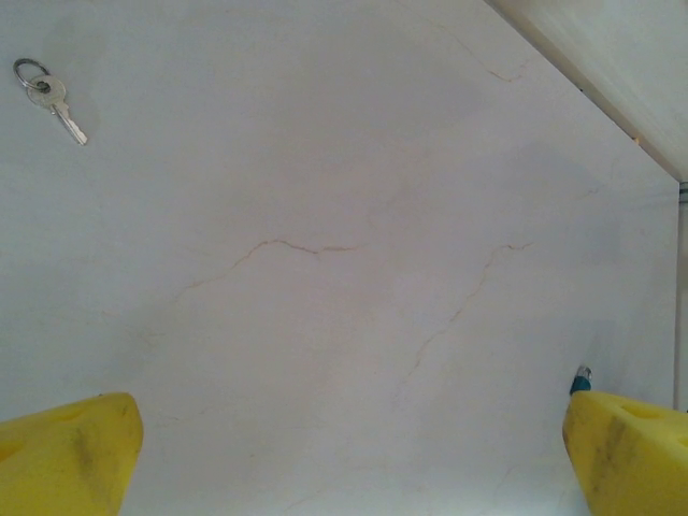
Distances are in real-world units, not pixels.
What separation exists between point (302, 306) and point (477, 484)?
0.238 metres

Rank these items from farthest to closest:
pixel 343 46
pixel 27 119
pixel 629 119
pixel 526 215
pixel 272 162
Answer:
pixel 629 119, pixel 526 215, pixel 343 46, pixel 272 162, pixel 27 119

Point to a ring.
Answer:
(18, 75)

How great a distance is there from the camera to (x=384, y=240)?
31.9cm

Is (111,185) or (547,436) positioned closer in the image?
(111,185)

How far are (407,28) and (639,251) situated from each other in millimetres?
474

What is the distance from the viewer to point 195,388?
0.769 feet

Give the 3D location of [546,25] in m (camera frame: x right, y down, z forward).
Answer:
(0.221, -0.254, 0.458)

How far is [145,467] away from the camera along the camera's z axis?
218 millimetres

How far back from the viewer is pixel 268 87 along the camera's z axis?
27.0 centimetres

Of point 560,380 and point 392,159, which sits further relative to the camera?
point 560,380

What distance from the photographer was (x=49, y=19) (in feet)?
0.669

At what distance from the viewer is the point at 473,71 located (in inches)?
15.50

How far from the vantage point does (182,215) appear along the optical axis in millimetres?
235

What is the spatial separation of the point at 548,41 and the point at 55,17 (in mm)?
480

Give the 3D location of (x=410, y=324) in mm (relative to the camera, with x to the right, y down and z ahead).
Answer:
(51, 52, 330)

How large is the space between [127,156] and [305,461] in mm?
211

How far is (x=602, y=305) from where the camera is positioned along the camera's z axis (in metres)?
0.519
